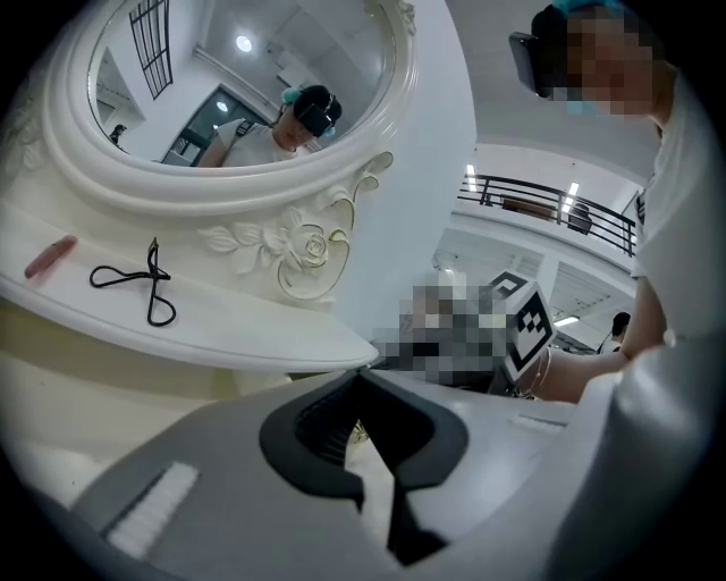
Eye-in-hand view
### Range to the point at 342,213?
26.6 centimeters

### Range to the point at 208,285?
16.5 centimeters

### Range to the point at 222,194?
13.7 centimeters

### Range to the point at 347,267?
34.8 centimeters

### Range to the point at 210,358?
9.1 centimeters

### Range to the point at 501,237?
202.1 centimeters

